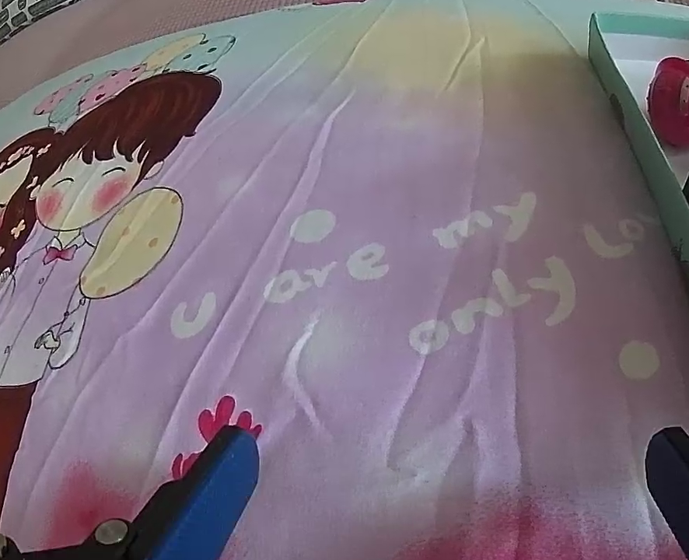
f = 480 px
depth of the surface at column 377, row 454
No need to be exact.
Answer: 14 centimeters.
Distance from camera to the surface at column 558, row 296 minus distance to the surface at column 269, row 523: what is it? No need to be exact.
Answer: 2 centimeters.
Quick one: depth of the surface at column 401, row 486? No need to be exact.
Answer: 13 centimeters.
